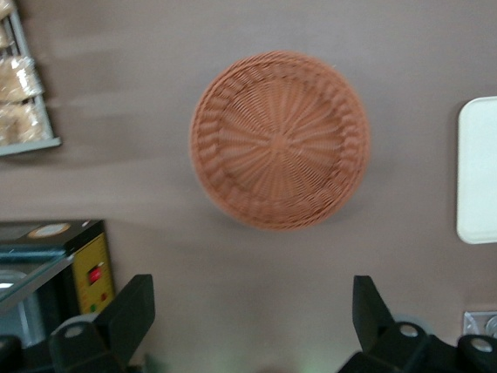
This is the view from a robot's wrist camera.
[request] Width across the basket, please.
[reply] About 12 inches
